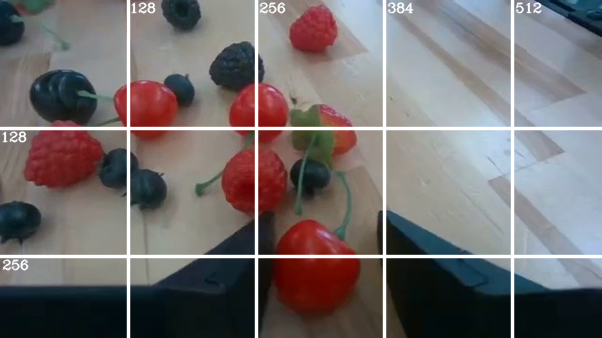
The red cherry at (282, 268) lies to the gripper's left.
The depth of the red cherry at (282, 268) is 8.6 cm.
